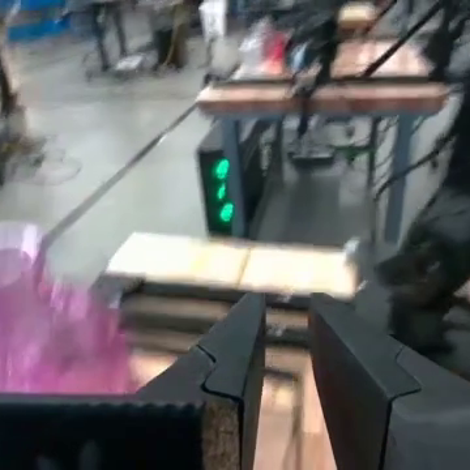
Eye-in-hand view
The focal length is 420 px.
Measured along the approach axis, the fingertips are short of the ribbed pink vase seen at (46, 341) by 2 cm.
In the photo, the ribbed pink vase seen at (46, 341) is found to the left of the gripper.
